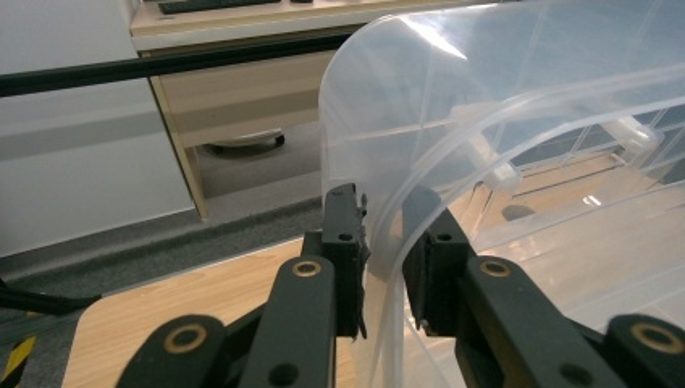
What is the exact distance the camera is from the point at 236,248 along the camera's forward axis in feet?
4.345

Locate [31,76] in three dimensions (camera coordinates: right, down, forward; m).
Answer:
(-0.678, -0.253, 0.757)

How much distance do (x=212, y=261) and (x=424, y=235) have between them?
1308 mm

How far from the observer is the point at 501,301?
6.2 cm

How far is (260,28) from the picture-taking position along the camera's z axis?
1151mm

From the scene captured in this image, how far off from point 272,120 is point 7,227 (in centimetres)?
96.1

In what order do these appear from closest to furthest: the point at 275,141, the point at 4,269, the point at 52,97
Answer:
the point at 52,97, the point at 4,269, the point at 275,141

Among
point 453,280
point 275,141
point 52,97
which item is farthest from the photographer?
point 275,141

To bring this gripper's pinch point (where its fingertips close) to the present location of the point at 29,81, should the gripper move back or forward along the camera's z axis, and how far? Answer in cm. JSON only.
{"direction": "forward", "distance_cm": 64.4}

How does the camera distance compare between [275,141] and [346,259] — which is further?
[275,141]

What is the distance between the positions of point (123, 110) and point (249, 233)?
604mm

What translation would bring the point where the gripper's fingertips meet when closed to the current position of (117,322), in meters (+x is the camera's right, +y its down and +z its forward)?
(-0.251, 0.131, 0.258)

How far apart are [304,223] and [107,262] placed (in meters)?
0.738

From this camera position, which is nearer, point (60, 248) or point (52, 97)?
point (52, 97)

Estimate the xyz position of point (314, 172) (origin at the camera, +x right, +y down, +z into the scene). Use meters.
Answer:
(-0.142, -0.104, 1.722)

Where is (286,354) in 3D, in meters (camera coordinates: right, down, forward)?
(-0.008, 0.023, 0.051)

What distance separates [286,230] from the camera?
139.0 cm

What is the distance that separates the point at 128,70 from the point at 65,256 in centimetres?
87.3

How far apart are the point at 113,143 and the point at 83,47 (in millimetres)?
300

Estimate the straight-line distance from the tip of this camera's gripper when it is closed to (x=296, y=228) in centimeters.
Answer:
130.7

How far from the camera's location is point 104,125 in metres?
1.127

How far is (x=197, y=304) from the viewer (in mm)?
386

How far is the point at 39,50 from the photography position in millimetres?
975

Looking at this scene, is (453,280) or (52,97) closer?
(453,280)

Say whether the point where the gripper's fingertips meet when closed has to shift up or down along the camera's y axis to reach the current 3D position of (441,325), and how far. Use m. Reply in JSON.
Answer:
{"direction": "down", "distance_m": 0.024}

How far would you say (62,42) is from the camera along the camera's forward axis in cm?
98.3

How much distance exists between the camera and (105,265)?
4.159 feet
